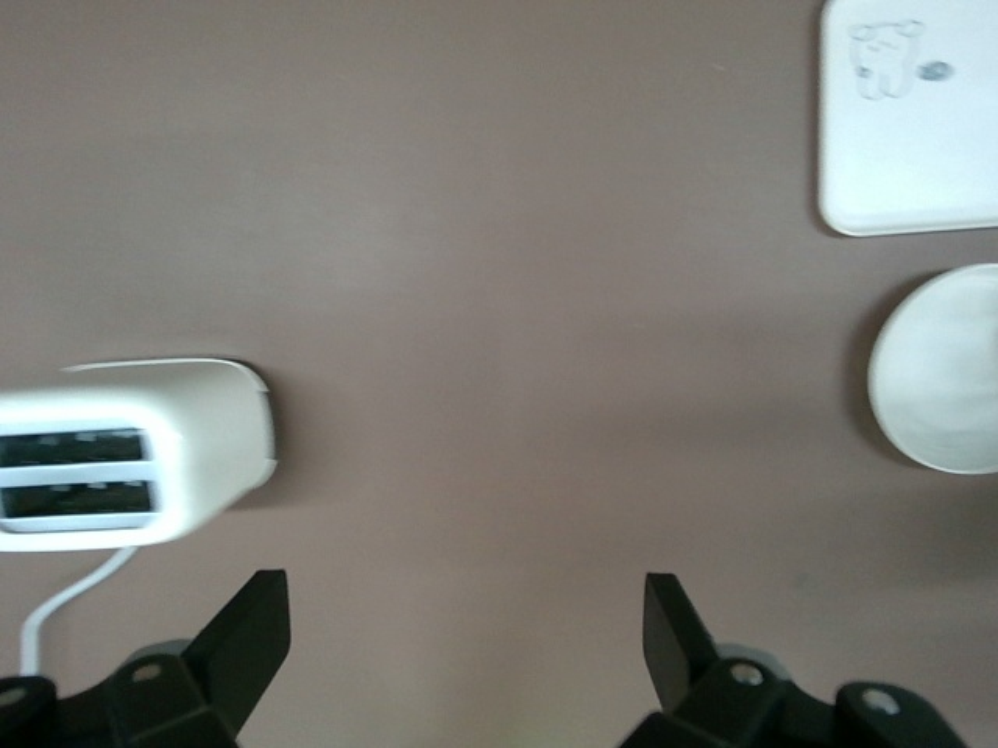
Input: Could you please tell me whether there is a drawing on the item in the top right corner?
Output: Yes, there is.
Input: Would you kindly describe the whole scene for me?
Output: A plain brownish surface is seen from above, with a white two-slot toaster and its cord on the left. On the right are a white rounded rectangular item with a small animal drawing and a round white dish. Two black gripper fingers reach in from the bottom edge.
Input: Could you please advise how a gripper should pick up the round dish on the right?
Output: Gently grip it by its rim.
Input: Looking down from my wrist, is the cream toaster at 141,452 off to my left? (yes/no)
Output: Yes.
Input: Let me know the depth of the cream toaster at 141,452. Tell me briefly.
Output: That's 481 millimetres.
